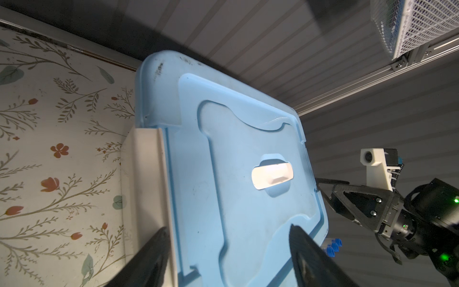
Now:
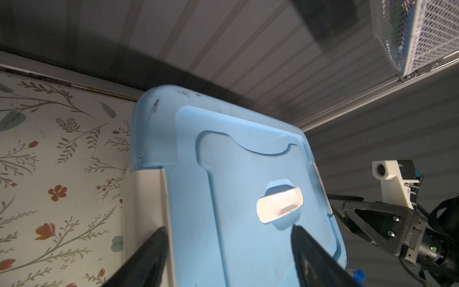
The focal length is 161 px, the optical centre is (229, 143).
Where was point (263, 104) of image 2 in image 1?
[260, 85]
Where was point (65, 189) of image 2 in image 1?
[67, 147]
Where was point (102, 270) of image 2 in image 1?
[105, 224]
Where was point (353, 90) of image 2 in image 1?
[347, 77]
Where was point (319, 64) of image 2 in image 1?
[317, 46]
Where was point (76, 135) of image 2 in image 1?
[75, 97]
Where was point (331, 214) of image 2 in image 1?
[317, 190]
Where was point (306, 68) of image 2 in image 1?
[304, 50]
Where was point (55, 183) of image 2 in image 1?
[57, 141]
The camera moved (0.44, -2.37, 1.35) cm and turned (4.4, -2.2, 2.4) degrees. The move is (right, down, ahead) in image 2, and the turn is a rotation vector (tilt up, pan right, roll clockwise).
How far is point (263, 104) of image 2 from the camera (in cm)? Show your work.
Match in image 1: (260, 85)
Lens distortion: small
With the camera's turn undone = (260, 85) rotated by (-4.4, 2.2, -2.4) degrees = (263, 97)
Parallax in y = 97 - 104 = -7 px, too small to triangulate
Estimated depth ≈ 51.6 cm
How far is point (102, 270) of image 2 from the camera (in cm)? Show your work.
Match in image 1: (105, 224)
Lens distortion: small, but non-square pixels can throw off triangulation
Estimated depth ≈ 20.2 cm
